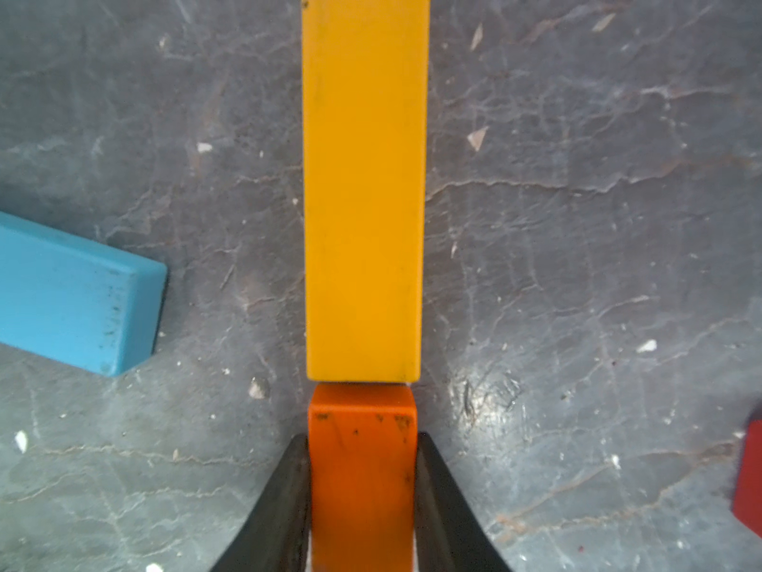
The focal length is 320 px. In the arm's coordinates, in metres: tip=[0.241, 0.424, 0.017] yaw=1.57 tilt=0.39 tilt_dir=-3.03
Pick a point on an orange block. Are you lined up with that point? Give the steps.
Orange block: at (360, 418)
Spot straight below the gripper: (365, 460)
Offset right in the image ≈ -0.001 m
Offset up in the image ≈ 0.018 m
Image right, in the arm's axes = (cos(yaw), sin(yaw)) = (cos(1.57), sin(1.57)) = (0.001, 1.000)
Image up, in the arm's axes = (-sin(yaw), cos(yaw)) = (-1.000, 0.001)
Move = offset right · image right + offset up · image up = -0.001 · (0.001, 1.000) + 0.018 · (-1.000, 0.001) = (-0.018, -0.001) m
New position = tip + move = (0.241, 0.424) + (-0.018, -0.001) = (0.223, 0.423) m
Distance to move = √((-0.018)² + (-0.001)²) = 0.018 m
Lined up (within 0.02 m)? 0.018 < 0.02, so yes
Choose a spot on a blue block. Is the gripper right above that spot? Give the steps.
Blue block: at (30, 287)
Spot straight below the gripper: (365, 460)
Offset right in the image ≈ -0.088 m
Offset up in the image ≈ 0.048 m
Image right, in the arm's axes = (cos(yaw), sin(yaw)) = (cos(1.57), sin(1.57)) = (0.001, 1.000)
Image up, in the arm's axes = (-sin(yaw), cos(yaw)) = (-1.000, 0.001)
Move = offset right · image right + offset up · image up = -0.088 · (0.001, 1.000) + 0.048 · (-1.000, 0.001) = (-0.048, -0.088) m
New position = tip + move = (0.241, 0.424) + (-0.048, -0.088) = (0.193, 0.336) m
Distance to move = √((-0.048)² + (-0.088)²) = 0.100 m
Lined up (within 0.02 m)? 0.100 ≥ 0.02, so no
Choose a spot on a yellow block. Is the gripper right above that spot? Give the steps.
Yellow block: at (363, 38)
Spot straight below the gripper: (365, 460)
Offset right in the image ≈ -0.001 m
Offset up in the image ≈ 0.103 m
Image right, in the arm's axes = (cos(yaw), sin(yaw)) = (cos(1.57), sin(1.57)) = (0.001, 1.000)
Image up, in the arm's axes = (-sin(yaw), cos(yaw)) = (-1.000, 0.001)
Move = offset right · image right + offset up · image up = -0.001 · (0.001, 1.000) + 0.103 · (-1.000, 0.001) = (-0.103, -0.001) m
New position = tip + move = (0.241, 0.424) + (-0.103, -0.001) = (0.138, 0.423) m
Distance to move = √((-0.103)² + (-0.001)²) = 0.103 m
Lined up (within 0.02 m)? 0.103 ≥ 0.02, so no
